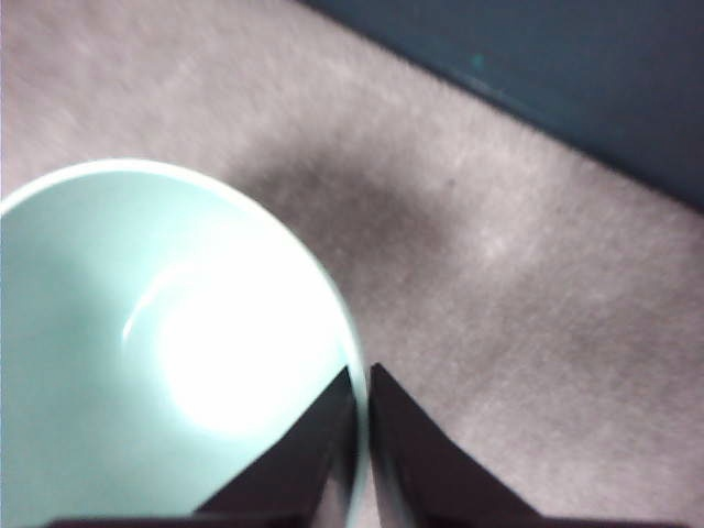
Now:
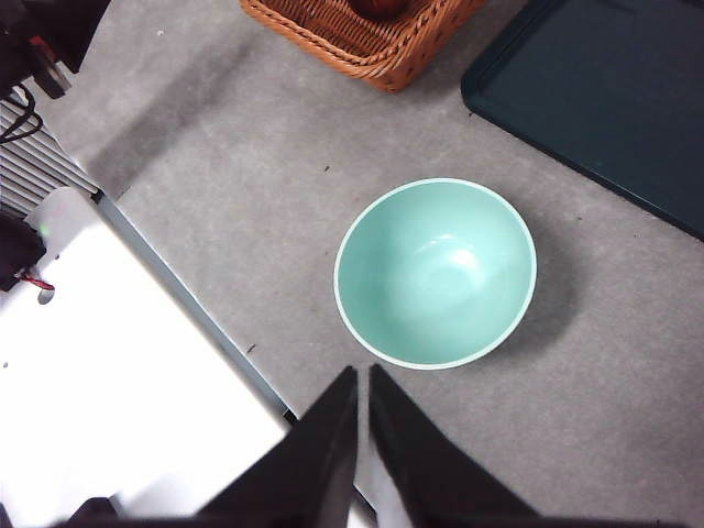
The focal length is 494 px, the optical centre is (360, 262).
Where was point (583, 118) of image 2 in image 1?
out of view
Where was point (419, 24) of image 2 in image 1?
out of view
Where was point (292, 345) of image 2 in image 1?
out of view
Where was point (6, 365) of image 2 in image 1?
out of view
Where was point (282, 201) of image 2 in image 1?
out of view
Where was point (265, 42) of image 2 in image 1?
out of view
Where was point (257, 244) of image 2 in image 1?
out of view
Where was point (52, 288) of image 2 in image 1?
out of view
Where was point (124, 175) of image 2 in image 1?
out of view
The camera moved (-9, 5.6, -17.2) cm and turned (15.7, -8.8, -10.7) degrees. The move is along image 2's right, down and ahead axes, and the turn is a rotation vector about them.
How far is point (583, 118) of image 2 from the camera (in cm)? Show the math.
Match in image 1: out of view, so can't triangulate
Estimated depth ≈ 35.2 cm
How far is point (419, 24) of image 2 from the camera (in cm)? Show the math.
Match in image 1: out of view, so can't triangulate
Estimated depth ≈ 35.3 cm
